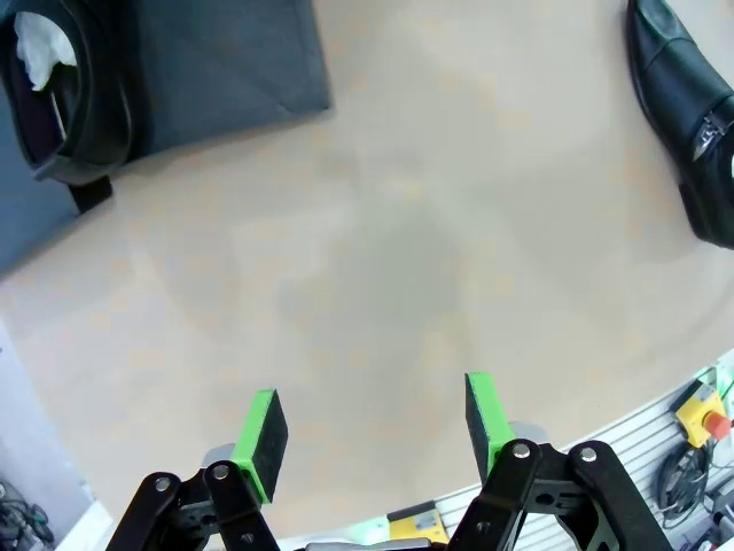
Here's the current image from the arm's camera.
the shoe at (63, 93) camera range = 21.3 centimetres.
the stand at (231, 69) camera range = 25.0 centimetres.
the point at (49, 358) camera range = 36.1 centimetres.
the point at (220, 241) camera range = 34.3 centimetres.
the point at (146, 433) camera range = 37.7 centimetres.
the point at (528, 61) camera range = 31.5 centimetres.
